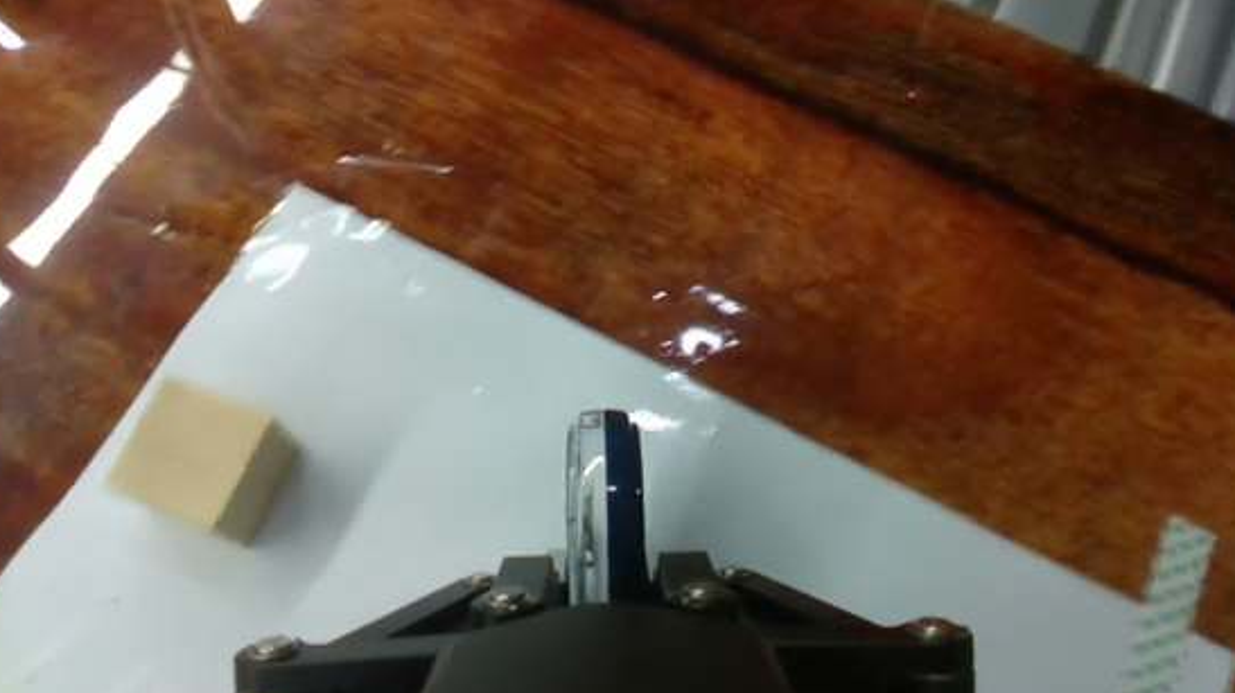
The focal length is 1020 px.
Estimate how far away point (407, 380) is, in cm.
29.0
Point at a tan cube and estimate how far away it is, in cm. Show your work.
Pixel: (206, 457)
Opposite edges: (138, 426), (277, 492)
Apparent size = √((277 − 138)² + (492 − 426)²) = 154 px
True size ≈ 3.8 cm
Distance = focal length × true size ÷ apparent size = 1020 × 3.8 ÷ 154 = 25.2 cm
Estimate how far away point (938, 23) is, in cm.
34.5
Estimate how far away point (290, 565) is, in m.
0.270
